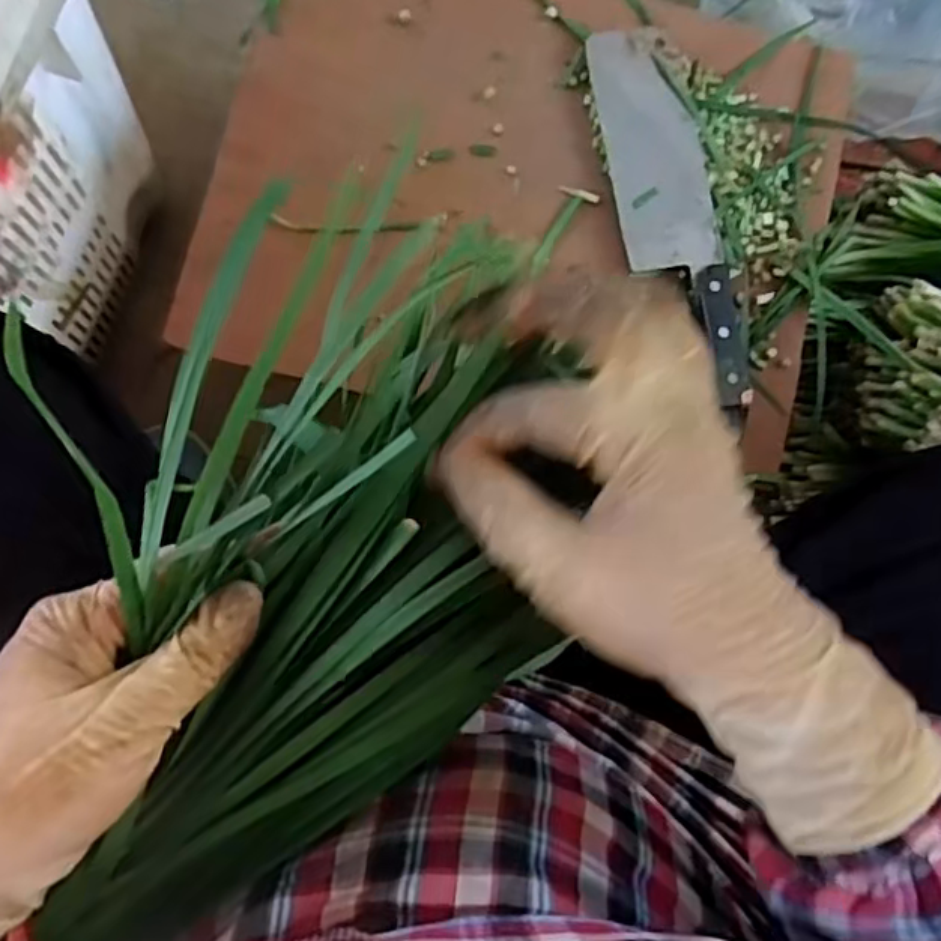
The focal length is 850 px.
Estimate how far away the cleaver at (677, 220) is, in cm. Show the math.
Edges: (642, 44), (724, 407)
Physical size ≈ 25.8 cm
Size in pixels = √((724 − 642)² + (407 − 44)²) = 372 px
Depth = focal length × physical size ÷ size in pixels = 850 × 25.8 ÷ 372 = 59.0 cm
